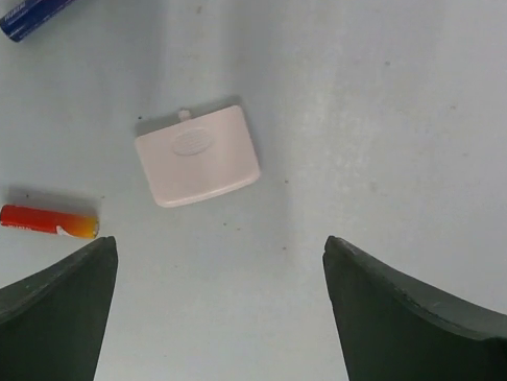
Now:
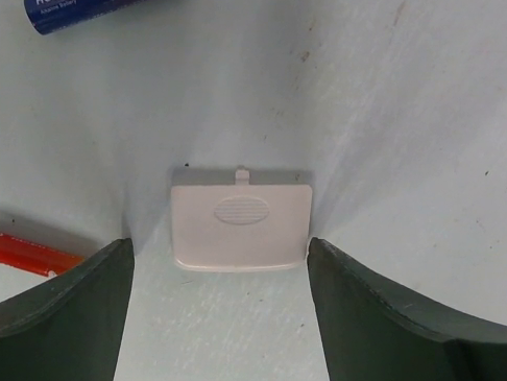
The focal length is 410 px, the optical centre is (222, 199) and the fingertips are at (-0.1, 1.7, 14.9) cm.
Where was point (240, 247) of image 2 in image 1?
[202, 175]
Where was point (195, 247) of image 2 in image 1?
[168, 185]
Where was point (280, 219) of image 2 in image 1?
[224, 140]
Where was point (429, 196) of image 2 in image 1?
[345, 95]
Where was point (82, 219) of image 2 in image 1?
[78, 182]
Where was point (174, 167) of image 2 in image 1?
[133, 122]
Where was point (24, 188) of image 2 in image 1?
[29, 166]
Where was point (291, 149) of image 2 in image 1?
[213, 83]
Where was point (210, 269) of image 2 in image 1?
[185, 201]
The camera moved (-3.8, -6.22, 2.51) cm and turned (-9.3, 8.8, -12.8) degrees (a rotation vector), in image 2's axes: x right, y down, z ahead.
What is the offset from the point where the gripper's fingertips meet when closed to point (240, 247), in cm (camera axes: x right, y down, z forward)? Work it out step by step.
In image 1: (202, 175)
Lens distortion: small
Corrected for the turn = (202, 175) rotated by (9.3, -8.8, 12.8) degrees = (151, 95)
Disparity in y = 95 - 247 = -152 px
Pixels from centre = 95 - 199 = -104 px
Depth = (focal length * move down - pixels from centre * move ahead) / disparity = (410 * (-6.22) - (-104) * 2.51) / (-152) = (-2550.2 - (-261.04)) / (-152) = -2289.16 / (-152) = 15.1 cm
Right of the camera = (x - centre x) * depth / focal length = (240 - 222) * 15.1 / 410 = 0.7 cm
Down from the camera = (y - centre y) * depth / focal length = (247 - 199) * 15.1 / 410 = 1.8 cm
From the fingertips = (right, down, depth) - fingertips = (0.7, 1.8, 15.1) - (-0.1, 1.7, 14.9) = (0.8, 0.1, 0.2) cm
Would the fingertips close on that exact spot? yes
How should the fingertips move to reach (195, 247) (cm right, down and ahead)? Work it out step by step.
In image 1: (168, 185)
Lens distortion: small
Corrected for the turn = (168, 185) rotated by (9.3, -8.8, 12.8) degrees = (113, 97)
Disparity in y = 97 - 247 = -150 px
Pixels from centre = 97 - 199 = -102 px
Depth = (focal length * move down - pixels from centre * move ahead) / disparity = (410 * (-6.22) - (-102) * 2.51) / (-150) = (-2550.2 - (-256.02)) / (-150) = -2294.18 / (-150) = 15.3 cm
Right of the camera = (x - centre x) * depth / focal length = (195 - 222) * 15.3 / 410 = -1.0 cm
Down from the camera = (y - centre y) * depth / focal length = (247 - 199) * 15.3 / 410 = 1.8 cm
From the fingertips = (right, down, depth) - fingertips = (-1.0, 1.8, 15.3) - (-0.1, 1.7, 14.9) = (-0.9, 0.1, 0.4) cm
Would the fingertips close on that exact spot? yes
